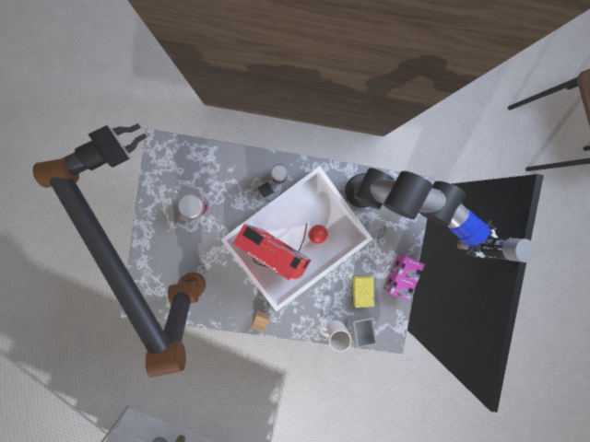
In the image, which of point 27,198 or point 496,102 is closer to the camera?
point 27,198

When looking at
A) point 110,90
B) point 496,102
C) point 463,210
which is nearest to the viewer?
point 463,210

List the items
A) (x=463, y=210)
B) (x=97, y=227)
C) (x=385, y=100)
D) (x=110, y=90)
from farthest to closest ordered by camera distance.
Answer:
(x=110, y=90)
(x=385, y=100)
(x=463, y=210)
(x=97, y=227)

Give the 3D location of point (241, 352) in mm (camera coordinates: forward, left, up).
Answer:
(1851, 311, -771)

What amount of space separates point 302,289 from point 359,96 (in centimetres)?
79.8

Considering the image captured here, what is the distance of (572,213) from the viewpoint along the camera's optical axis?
1.922 meters

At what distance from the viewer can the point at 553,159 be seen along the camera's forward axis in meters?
1.895

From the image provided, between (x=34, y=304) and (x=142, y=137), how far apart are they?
1.528 metres

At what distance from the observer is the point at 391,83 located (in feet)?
3.617

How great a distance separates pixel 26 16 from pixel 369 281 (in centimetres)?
221.2

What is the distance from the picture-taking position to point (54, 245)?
1755 millimetres

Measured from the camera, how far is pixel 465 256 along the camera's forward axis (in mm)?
1111

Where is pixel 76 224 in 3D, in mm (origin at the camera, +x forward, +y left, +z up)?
(796, 550, -8)

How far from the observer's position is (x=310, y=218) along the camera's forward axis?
1104mm

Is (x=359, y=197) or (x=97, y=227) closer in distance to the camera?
(x=97, y=227)

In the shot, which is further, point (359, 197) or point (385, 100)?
point (385, 100)

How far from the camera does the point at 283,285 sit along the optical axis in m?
1.112

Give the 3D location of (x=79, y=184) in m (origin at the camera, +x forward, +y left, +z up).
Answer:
(1.744, 1.191, 0.202)

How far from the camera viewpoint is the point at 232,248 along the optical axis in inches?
40.43

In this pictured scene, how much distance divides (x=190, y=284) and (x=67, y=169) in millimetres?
451

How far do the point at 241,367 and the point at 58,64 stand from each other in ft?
6.453

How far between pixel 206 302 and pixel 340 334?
49.2cm

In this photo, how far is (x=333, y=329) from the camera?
1068 millimetres
